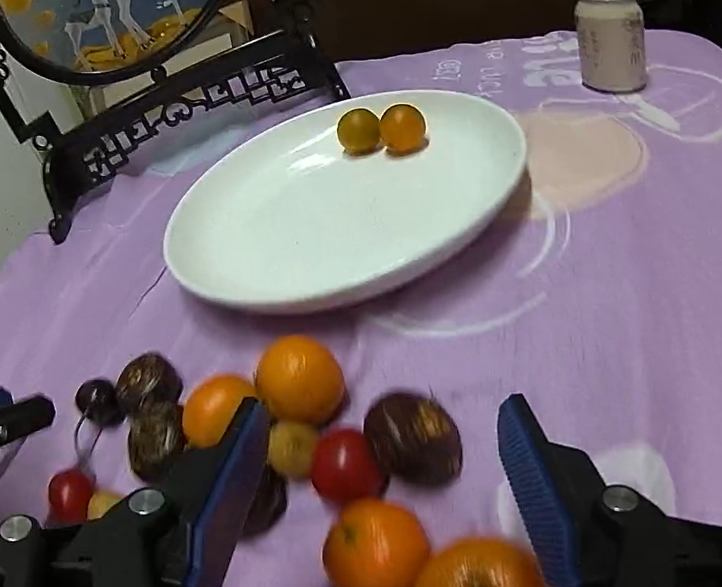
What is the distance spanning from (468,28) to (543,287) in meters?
0.993

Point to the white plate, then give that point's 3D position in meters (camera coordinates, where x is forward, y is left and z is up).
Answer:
[266, 241], at (0.335, 0.066, 0.036)

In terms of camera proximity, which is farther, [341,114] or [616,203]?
[341,114]

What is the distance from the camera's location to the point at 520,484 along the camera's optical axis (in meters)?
0.098

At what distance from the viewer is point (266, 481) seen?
0.611 ft

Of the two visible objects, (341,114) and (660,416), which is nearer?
(660,416)

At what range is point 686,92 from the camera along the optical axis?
0.332m

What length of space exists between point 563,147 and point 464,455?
0.244 m

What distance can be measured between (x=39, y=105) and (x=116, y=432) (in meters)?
1.448

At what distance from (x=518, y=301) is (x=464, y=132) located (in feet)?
0.555

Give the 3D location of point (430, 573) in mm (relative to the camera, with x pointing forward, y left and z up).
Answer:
(130, -20, -86)

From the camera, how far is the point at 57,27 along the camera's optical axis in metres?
0.401

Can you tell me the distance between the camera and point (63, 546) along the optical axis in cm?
6.8

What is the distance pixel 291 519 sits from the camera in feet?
0.615

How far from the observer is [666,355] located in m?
0.181

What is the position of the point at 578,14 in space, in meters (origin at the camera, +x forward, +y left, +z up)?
(0.346, -0.190, 0.247)

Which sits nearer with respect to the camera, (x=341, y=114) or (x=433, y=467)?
(x=433, y=467)

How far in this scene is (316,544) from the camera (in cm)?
17.6
